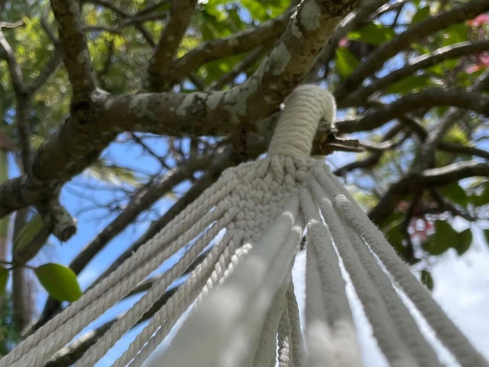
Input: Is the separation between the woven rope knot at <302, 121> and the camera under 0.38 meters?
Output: No
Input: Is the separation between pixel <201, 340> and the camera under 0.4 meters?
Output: No
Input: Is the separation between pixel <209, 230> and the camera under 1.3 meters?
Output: Yes
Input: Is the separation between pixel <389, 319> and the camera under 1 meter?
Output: Yes
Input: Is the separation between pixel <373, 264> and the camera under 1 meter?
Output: Yes
